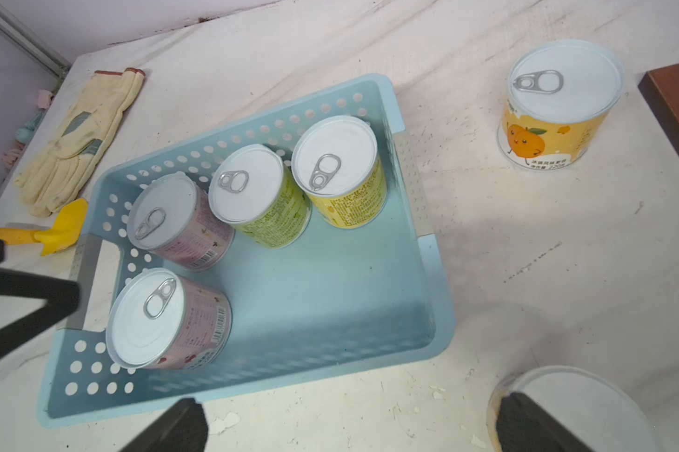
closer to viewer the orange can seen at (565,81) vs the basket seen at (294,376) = basket
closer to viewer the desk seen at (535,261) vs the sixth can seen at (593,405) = sixth can
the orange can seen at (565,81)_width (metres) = 0.075
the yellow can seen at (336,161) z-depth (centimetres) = 26.2
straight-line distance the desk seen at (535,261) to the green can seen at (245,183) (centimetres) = 25.0
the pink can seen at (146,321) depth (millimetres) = 254
